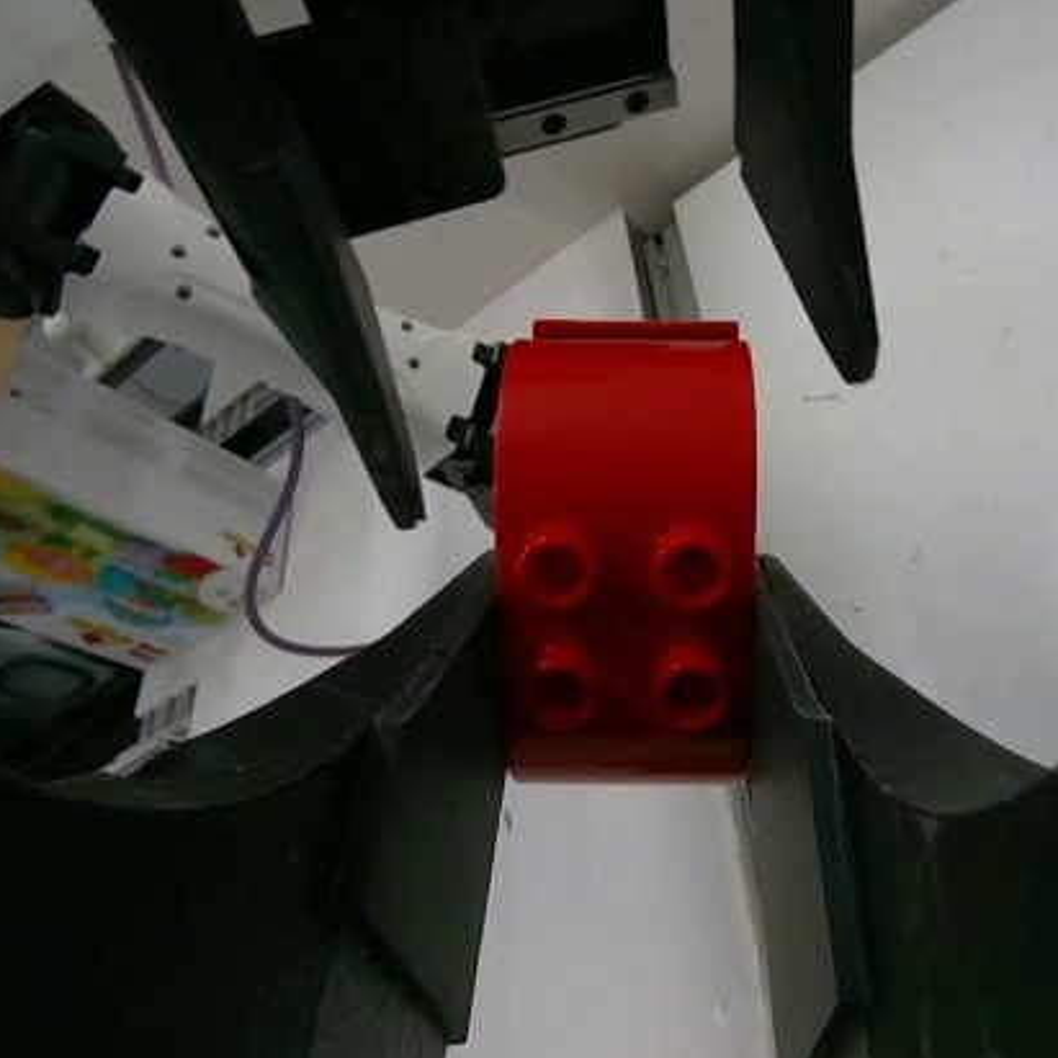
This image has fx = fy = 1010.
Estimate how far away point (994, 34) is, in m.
0.665
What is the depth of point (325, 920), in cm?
6.6
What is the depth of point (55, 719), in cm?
255.9
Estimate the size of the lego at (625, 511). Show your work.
Real span ≈ 6.5 cm
Opposite edges: (625, 323), (625, 778)
Span in pixels = 778 - 323 = 455 px
